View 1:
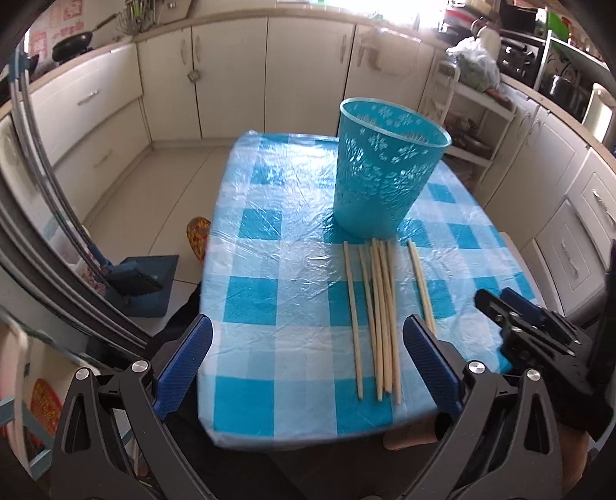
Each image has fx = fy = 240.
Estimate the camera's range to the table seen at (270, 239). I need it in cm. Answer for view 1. 30.0 cm
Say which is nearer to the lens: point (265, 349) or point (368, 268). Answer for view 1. point (265, 349)
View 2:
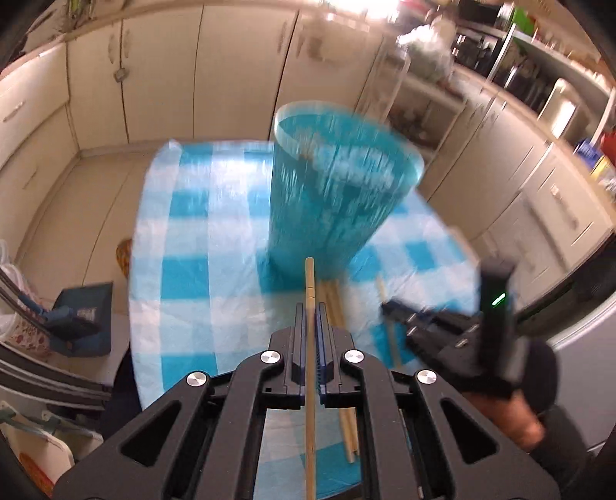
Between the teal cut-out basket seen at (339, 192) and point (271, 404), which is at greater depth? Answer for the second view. the teal cut-out basket seen at (339, 192)
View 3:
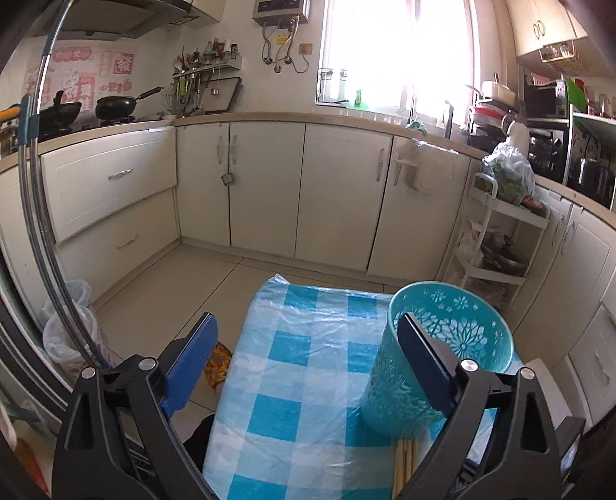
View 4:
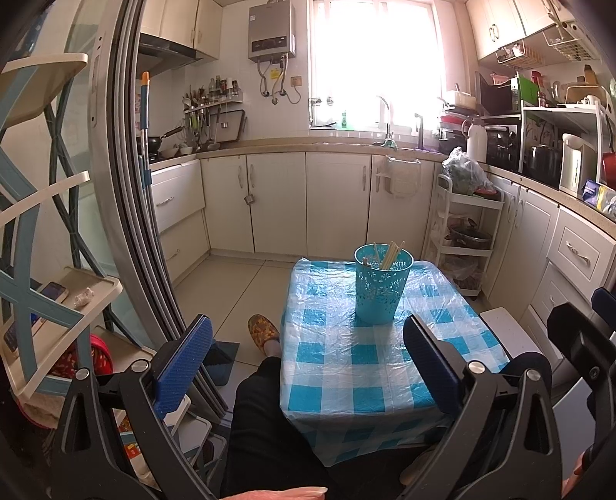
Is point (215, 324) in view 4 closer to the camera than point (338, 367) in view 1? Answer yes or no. no
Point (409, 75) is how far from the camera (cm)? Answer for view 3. 112.2 cm
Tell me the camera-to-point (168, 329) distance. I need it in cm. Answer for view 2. 19.5 cm
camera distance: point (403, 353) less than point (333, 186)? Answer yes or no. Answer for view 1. yes
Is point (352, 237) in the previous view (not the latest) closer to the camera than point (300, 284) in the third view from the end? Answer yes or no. no
